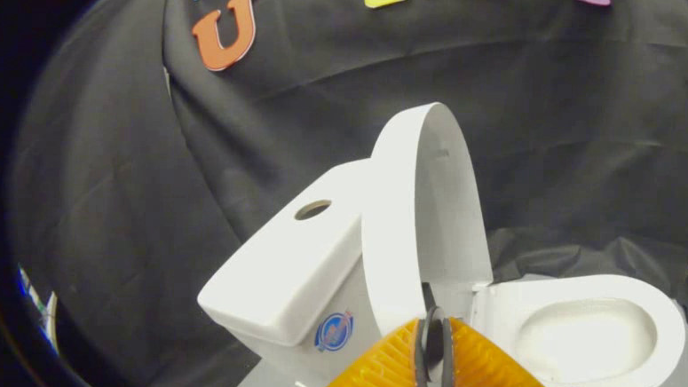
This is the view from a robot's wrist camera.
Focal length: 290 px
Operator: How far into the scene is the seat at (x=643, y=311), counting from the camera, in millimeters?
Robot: 258 mm
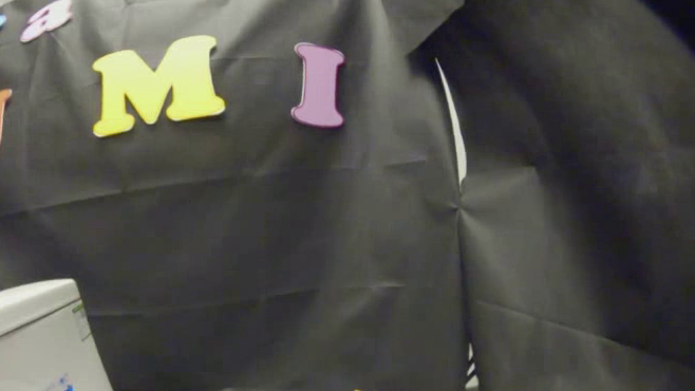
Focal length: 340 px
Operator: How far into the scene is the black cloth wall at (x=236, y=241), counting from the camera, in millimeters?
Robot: 948 mm
